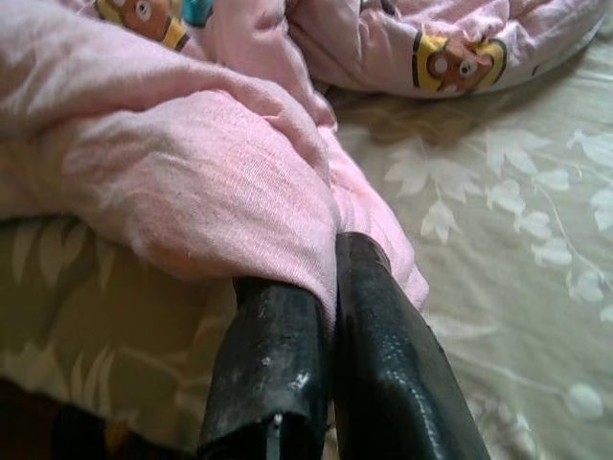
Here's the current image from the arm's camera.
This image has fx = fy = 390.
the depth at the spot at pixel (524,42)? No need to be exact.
about 0.29 m

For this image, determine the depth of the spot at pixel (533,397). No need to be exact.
about 0.24 m

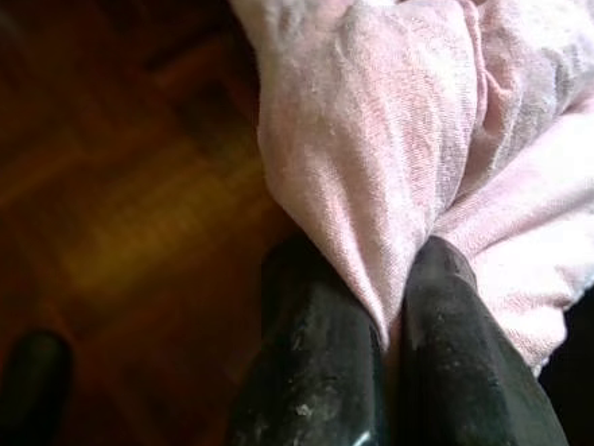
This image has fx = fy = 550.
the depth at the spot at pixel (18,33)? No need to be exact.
about 0.90 m

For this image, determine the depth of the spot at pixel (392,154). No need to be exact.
about 0.07 m

